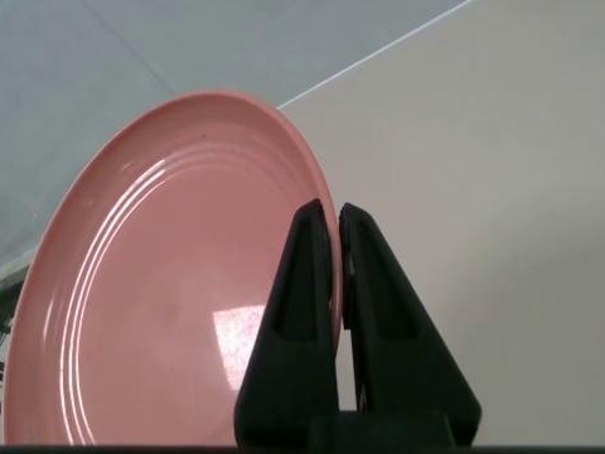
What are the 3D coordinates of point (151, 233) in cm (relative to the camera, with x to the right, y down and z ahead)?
(-6.4, 0.3, 17.5)

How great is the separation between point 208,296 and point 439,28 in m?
0.534

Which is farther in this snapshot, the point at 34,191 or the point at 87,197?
the point at 34,191

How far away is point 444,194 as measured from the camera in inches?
14.02

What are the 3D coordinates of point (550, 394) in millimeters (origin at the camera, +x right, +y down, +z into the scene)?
(132, 89, 219)

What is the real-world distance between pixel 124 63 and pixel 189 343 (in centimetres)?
69.6

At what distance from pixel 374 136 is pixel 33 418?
412mm

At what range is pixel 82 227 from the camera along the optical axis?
18.6 centimetres

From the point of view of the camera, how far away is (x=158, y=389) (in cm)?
15.1

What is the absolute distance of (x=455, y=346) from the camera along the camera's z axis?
0.267 metres

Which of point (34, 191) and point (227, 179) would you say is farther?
point (34, 191)

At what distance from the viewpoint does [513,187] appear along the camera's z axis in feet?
1.037

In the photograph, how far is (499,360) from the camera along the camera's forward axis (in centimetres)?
24.5

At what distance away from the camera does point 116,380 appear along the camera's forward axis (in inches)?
6.32

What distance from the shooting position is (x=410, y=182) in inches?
15.50

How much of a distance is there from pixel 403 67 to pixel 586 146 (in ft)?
0.962

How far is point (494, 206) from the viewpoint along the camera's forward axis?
0.316 metres

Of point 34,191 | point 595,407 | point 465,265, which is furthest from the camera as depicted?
point 34,191

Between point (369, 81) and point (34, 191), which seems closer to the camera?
point (369, 81)

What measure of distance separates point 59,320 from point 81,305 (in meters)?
0.011

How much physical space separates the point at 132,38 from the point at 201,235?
0.638 meters

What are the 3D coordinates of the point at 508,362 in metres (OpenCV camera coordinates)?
(0.121, 0.080, 0.241)

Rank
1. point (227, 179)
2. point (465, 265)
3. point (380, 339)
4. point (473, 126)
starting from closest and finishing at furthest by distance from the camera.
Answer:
point (380, 339)
point (227, 179)
point (465, 265)
point (473, 126)
